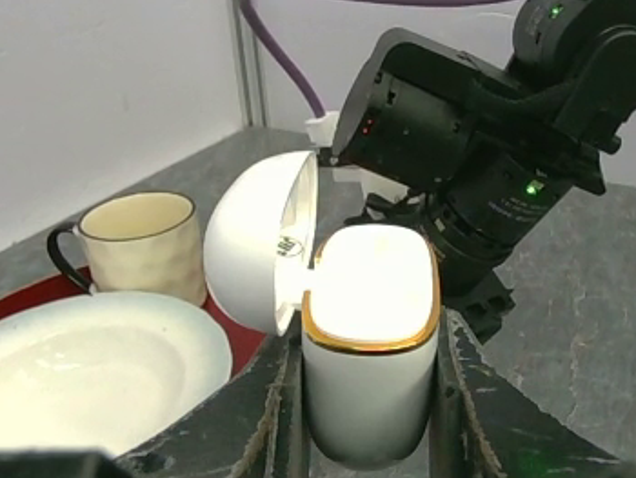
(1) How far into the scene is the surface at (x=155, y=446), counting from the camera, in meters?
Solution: 0.085 meters
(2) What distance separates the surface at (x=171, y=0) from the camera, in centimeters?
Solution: 89.4 centimeters
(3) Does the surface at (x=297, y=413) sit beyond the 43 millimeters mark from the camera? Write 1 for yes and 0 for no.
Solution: 1
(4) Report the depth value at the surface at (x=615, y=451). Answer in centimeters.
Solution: 42.3 centimeters
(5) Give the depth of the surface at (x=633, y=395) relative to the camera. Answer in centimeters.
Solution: 46.6 centimeters
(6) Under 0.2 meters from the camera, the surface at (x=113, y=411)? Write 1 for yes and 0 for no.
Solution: 0
